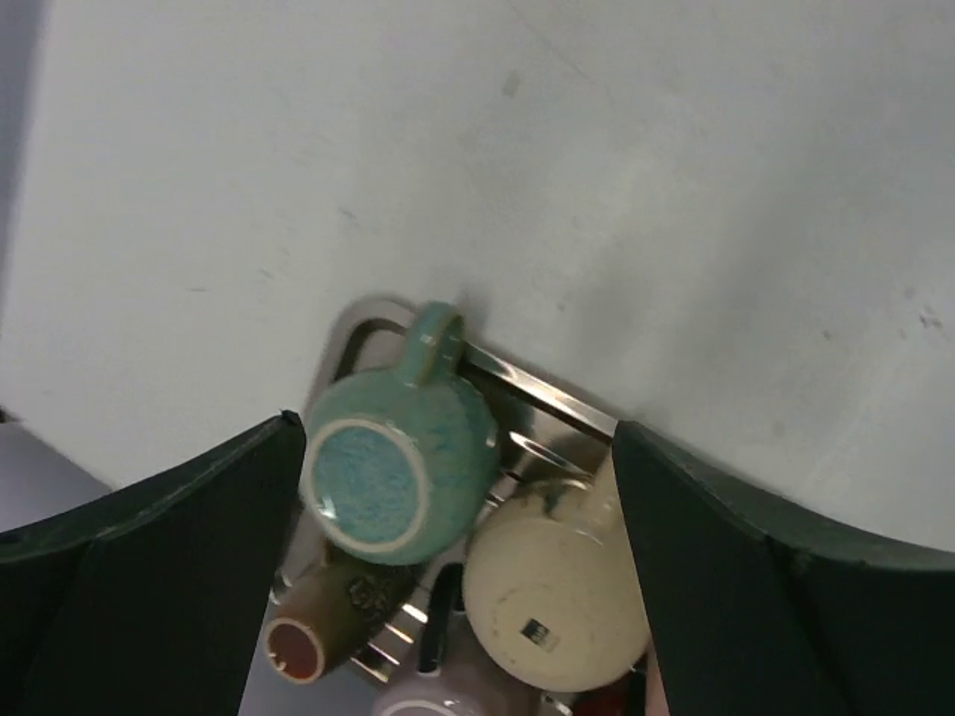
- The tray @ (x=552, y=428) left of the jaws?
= no
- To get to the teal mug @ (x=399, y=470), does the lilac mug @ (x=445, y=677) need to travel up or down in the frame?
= up
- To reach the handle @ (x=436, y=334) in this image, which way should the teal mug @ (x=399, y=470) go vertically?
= up
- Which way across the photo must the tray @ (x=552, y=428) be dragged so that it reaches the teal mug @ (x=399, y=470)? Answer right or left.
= left
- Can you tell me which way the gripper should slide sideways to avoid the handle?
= right
